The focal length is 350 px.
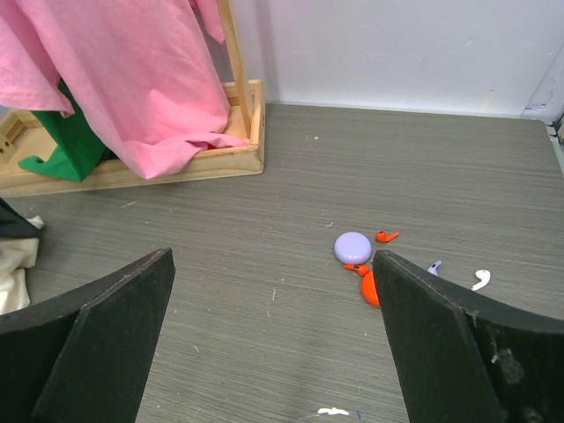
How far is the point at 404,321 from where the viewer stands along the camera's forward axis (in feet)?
0.37

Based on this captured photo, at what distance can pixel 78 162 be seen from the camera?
1.757 ft

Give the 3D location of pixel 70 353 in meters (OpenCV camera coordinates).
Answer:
(-0.046, 0.031, 0.076)

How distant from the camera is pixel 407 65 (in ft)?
2.09

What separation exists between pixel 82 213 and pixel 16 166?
24.2 cm

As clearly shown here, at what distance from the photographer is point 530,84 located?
603 mm

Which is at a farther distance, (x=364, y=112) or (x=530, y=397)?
(x=364, y=112)

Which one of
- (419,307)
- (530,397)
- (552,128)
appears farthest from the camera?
(552,128)

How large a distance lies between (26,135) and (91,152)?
1.118ft

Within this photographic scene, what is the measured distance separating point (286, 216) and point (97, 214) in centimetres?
32.3

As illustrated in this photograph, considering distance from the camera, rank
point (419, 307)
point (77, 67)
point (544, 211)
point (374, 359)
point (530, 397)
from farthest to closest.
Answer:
point (544, 211)
point (77, 67)
point (374, 359)
point (419, 307)
point (530, 397)

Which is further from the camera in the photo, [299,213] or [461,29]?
[461,29]

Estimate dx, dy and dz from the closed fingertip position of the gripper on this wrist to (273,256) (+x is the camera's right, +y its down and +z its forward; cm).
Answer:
(-0.3, 3.9, 33.8)

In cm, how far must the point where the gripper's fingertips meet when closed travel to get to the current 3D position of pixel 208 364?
30.5

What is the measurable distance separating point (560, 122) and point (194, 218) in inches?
26.35

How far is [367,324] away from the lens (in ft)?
1.34

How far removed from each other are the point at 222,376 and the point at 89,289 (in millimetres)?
335

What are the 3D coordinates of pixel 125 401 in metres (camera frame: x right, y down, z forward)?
(-0.046, 0.056, 0.104)

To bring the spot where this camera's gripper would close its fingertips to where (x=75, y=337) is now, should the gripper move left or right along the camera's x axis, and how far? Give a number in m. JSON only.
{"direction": "left", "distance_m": 0.044}

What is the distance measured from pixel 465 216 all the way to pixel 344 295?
0.721 feet

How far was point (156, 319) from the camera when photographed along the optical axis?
0.425 feet

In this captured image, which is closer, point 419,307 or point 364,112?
point 419,307

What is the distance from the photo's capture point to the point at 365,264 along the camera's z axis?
1.512 feet

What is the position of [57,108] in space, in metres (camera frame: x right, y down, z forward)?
(-0.262, -0.127, 0.409)

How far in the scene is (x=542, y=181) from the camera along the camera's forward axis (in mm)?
520

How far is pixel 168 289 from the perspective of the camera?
5.68 inches

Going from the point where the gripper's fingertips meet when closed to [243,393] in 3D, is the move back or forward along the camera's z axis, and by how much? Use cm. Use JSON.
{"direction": "forward", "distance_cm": 22.6}
